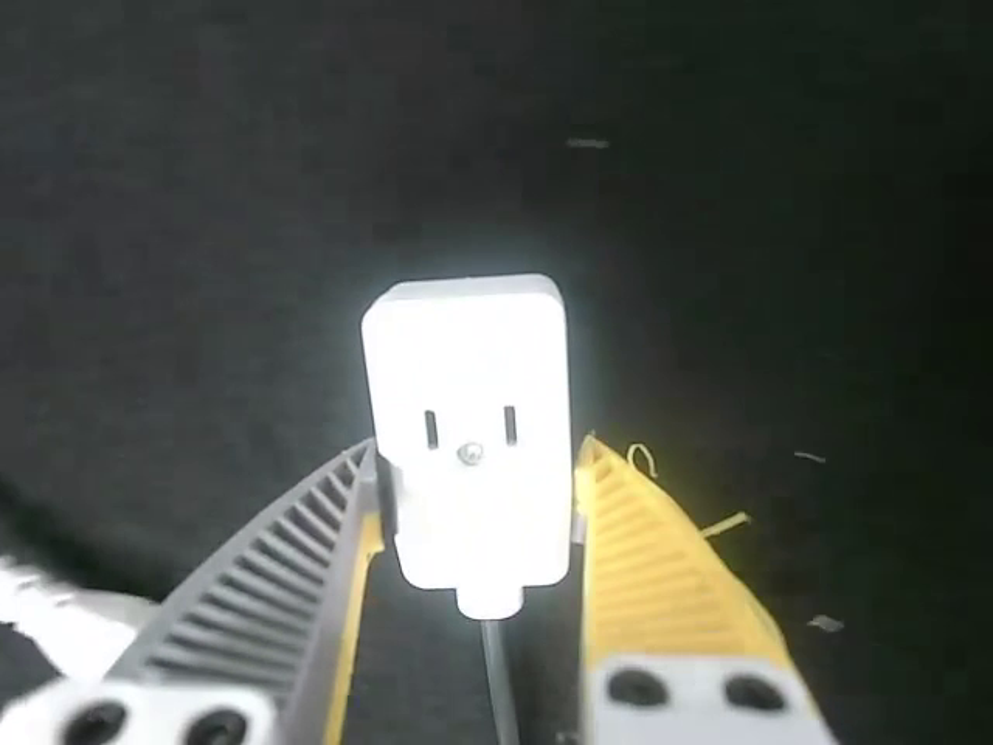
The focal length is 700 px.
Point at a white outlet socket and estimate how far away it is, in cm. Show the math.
Pixel: (464, 388)
Opposite edges: (380, 455), (570, 443)
Size in the image = √((570 - 380)² + (455 - 443)²) = 190 px
Actual size ≈ 3.2 cm
Distance from the camera = focal length · actual size / size in the image = 700 · 3.2 / 190 = 11.8 cm
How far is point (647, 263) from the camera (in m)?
0.12
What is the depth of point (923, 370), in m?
0.12
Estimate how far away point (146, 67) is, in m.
0.11
